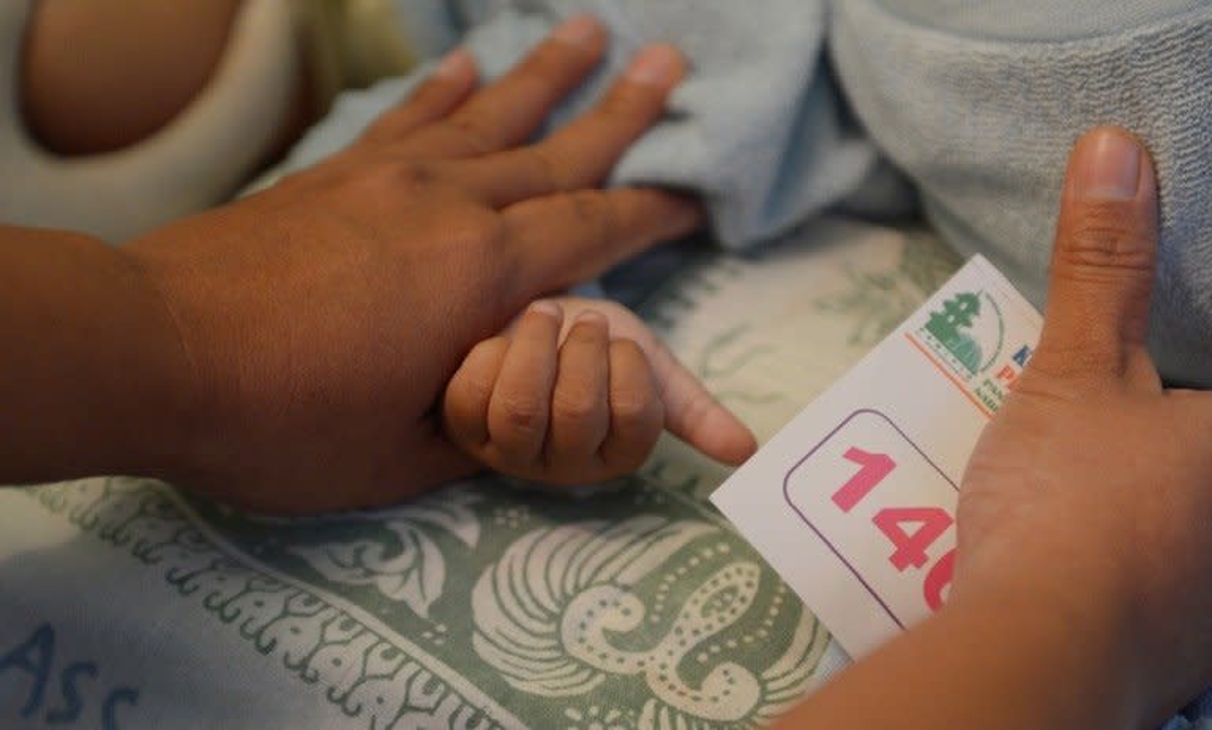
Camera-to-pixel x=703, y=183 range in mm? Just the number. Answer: 464
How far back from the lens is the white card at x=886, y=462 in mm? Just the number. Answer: 382
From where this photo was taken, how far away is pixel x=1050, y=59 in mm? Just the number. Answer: 401
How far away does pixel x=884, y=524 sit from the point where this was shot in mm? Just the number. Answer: 378
